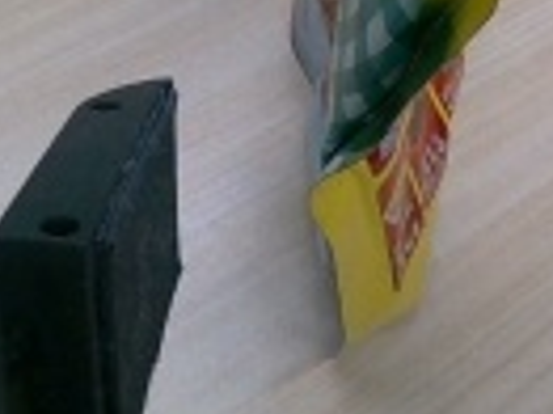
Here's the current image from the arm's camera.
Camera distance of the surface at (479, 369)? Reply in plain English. The surface at (479, 369) sits 16.9 cm from the camera.
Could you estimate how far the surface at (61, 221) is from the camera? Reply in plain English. The distance from the camera to the surface at (61, 221) is 8.1 cm.
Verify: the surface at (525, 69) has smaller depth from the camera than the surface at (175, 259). no
